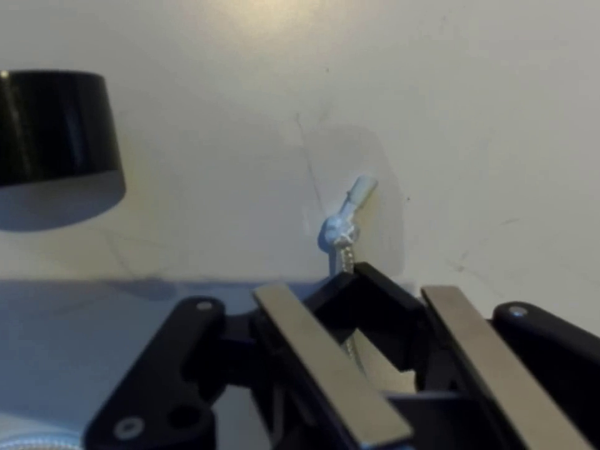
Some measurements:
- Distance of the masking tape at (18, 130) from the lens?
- The depth is 10.2 centimetres.
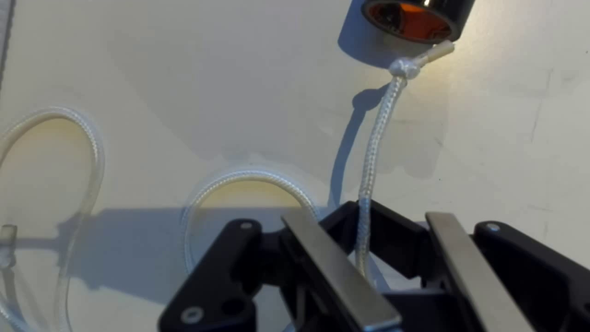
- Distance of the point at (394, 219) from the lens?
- The depth is 13.4 centimetres.
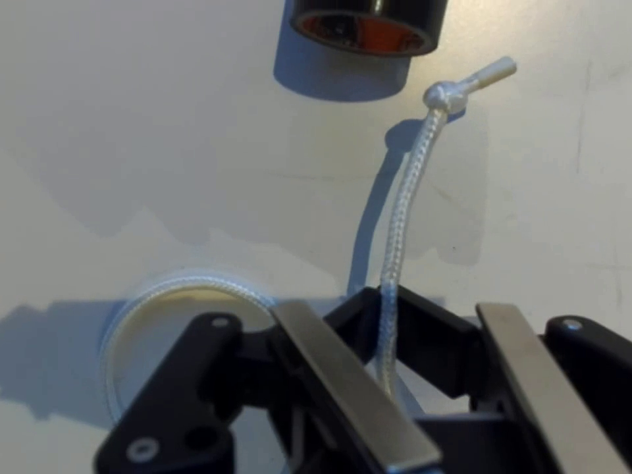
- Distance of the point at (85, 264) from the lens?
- The depth is 18.7 centimetres.
